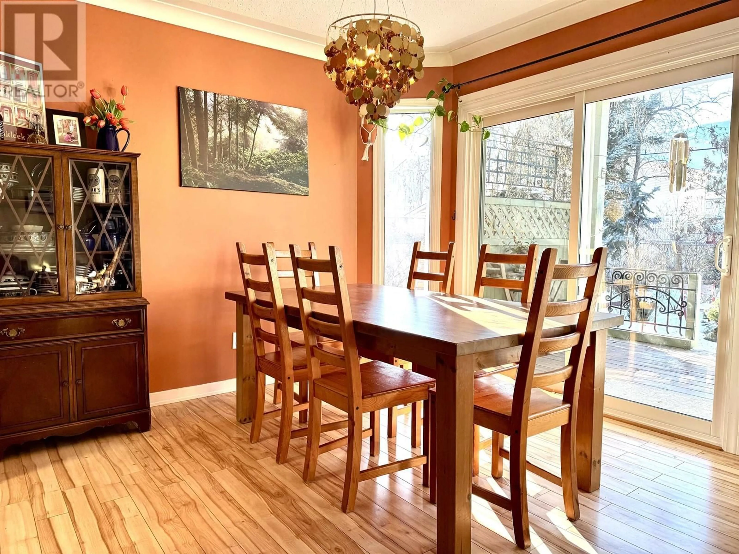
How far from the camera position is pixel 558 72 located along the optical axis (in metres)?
3.37

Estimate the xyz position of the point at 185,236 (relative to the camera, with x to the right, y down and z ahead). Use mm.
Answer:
(-1305, -286, 3438)

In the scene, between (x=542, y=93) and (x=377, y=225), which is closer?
(x=542, y=93)

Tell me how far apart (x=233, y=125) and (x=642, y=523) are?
3.39m

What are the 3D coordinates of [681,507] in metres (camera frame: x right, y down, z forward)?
(1.35, 0.99, 2.09)

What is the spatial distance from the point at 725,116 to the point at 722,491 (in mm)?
1942

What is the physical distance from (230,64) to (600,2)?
2548mm

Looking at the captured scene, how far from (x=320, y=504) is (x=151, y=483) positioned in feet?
2.77

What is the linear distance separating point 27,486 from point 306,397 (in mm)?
1416

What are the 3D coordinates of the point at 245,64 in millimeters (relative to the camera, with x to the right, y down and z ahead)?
(-930, -1594, 3631)

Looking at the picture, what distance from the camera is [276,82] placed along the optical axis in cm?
379

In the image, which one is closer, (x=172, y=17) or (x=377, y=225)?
(x=172, y=17)

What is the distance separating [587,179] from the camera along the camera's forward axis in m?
3.30

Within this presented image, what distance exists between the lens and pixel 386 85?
90.0 inches

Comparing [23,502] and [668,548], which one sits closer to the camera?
[668,548]

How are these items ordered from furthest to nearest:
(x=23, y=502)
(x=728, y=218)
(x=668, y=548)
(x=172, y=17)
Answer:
(x=172, y=17), (x=728, y=218), (x=23, y=502), (x=668, y=548)

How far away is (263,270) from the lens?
150 inches

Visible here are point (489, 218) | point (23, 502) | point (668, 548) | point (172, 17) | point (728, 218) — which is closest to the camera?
point (668, 548)

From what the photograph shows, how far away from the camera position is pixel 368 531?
1.91 metres

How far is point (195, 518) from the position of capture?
2002mm

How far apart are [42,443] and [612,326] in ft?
10.1

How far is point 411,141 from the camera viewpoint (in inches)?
168

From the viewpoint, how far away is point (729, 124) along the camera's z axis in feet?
8.64
